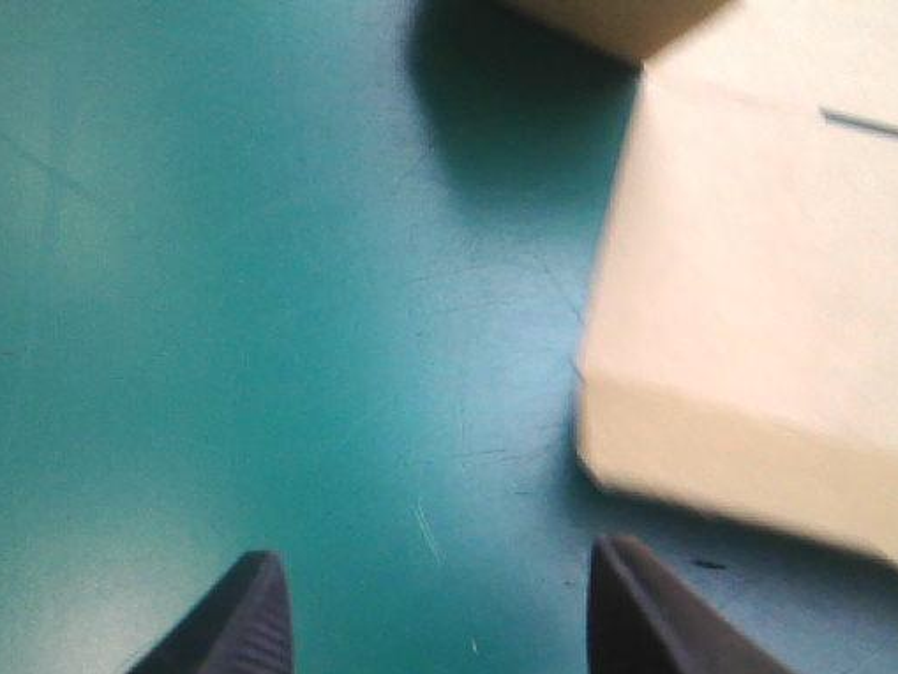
Give the distance from the end effector fingertips to the box at (805, 318). Report lengths in inches. A rough figure will do.
8
